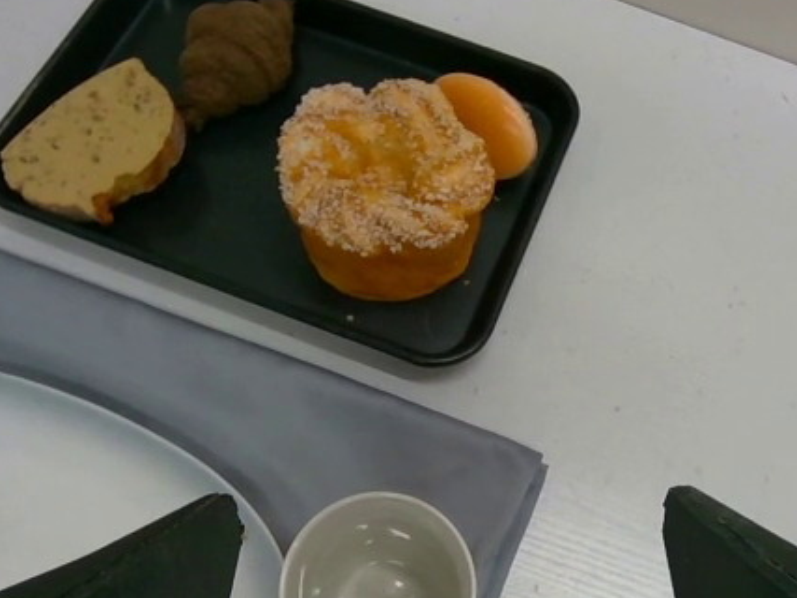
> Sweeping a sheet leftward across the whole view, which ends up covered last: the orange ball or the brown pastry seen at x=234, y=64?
the brown pastry
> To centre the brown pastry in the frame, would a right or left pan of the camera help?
left
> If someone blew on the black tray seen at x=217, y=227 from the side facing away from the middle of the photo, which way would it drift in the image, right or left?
right
